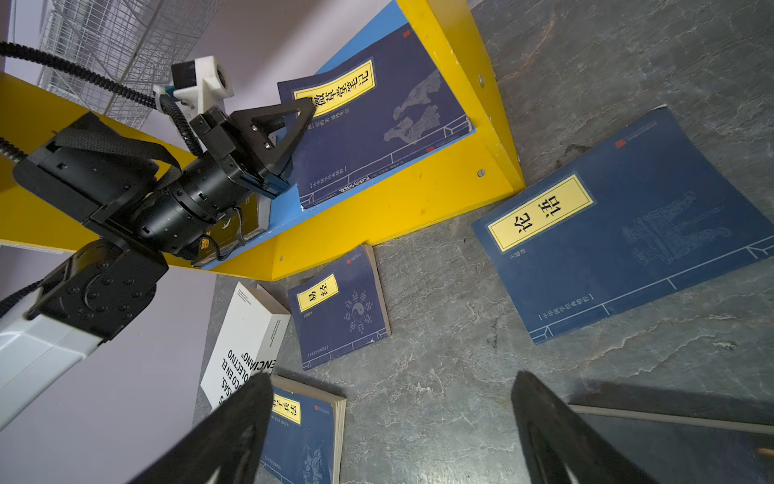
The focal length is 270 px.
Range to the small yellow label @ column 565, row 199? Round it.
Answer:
26 cm from the camera.
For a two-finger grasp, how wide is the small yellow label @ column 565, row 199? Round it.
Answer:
About 3 cm.
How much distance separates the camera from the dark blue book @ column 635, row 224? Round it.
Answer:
Roughly 24 cm.
